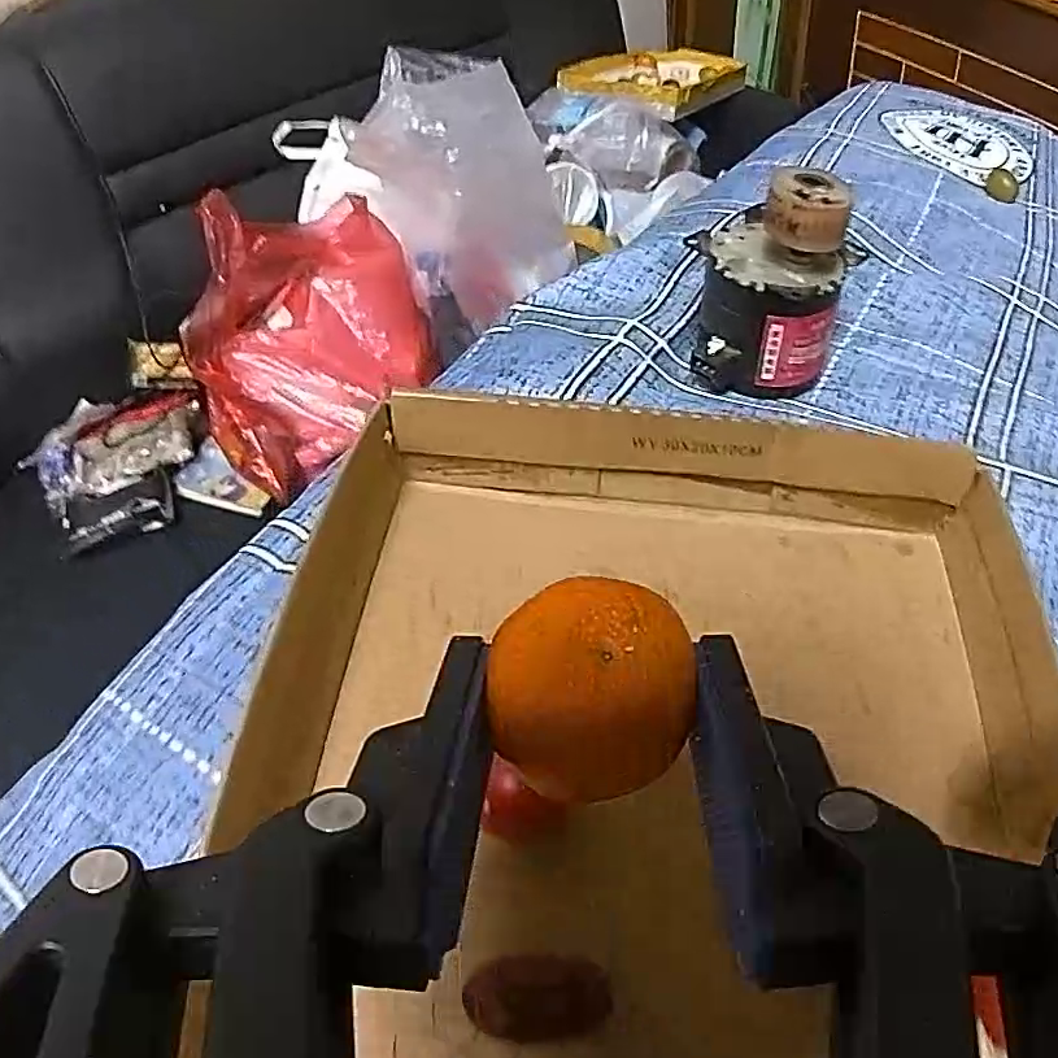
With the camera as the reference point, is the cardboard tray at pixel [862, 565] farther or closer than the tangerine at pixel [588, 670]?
farther

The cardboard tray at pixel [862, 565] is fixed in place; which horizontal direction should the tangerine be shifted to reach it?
right

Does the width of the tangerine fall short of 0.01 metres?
no

